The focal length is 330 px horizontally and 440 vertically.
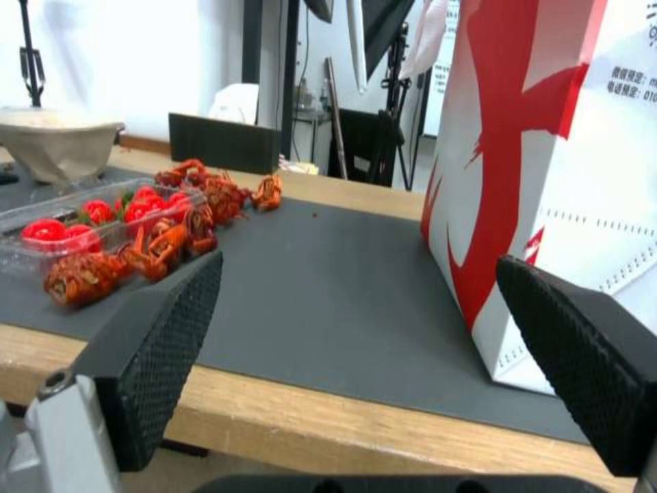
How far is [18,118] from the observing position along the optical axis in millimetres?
490

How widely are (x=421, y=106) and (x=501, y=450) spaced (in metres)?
2.49

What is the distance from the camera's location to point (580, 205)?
19.9 centimetres

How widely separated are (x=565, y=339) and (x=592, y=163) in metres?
0.15

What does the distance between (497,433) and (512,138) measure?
0.15m

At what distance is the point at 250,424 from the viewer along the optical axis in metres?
0.18

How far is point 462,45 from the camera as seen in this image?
0.32 m

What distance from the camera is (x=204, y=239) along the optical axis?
1.128 feet

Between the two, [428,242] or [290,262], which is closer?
[290,262]

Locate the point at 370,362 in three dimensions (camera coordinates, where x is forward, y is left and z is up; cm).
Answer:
(23.7, -2.9, -6.1)

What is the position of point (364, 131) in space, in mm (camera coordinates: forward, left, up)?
(2705, -283, 719)

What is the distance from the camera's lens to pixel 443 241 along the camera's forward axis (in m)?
0.35

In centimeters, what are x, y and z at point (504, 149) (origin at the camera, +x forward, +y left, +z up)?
(23.8, -12.7, 5.4)

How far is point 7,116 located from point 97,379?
60.5cm

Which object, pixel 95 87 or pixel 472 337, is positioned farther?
pixel 95 87

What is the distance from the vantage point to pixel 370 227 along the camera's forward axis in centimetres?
51.1

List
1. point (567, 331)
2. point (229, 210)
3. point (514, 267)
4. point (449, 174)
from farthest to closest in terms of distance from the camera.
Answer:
point (229, 210) → point (449, 174) → point (514, 267) → point (567, 331)

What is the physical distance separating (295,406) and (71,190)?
42.7cm

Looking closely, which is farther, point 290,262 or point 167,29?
point 167,29

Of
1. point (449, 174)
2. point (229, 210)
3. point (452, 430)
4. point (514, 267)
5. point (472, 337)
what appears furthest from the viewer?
point (229, 210)

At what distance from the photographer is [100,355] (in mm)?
72

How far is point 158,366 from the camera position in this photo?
0.262 ft

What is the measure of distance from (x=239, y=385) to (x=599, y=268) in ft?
0.76
